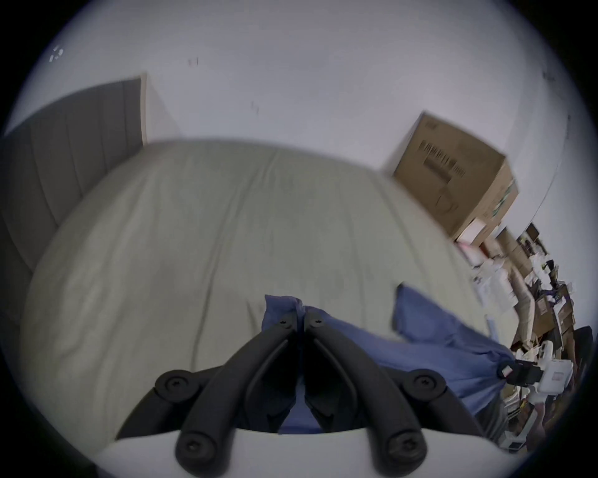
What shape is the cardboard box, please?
Boxy, with rectangular sides
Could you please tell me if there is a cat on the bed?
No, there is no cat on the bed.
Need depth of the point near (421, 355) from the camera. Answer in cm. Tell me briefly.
22.5cm, roughly.
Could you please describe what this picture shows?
A dark gripper is holding a piece of blue fabric over a bed with a pale cover, with a cardboard box and some clutter off to the right.
